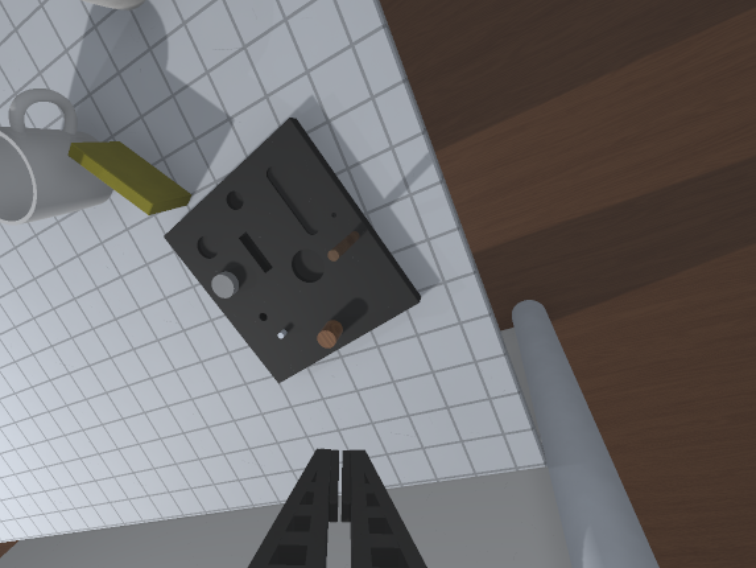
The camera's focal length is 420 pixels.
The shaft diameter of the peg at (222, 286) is 0.02 m.
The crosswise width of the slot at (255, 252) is 0.01 m.
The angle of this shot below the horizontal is 68 deg.
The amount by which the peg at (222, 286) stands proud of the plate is 0.01 m.
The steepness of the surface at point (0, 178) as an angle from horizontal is 89 deg.
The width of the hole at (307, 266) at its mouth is 0.03 m.
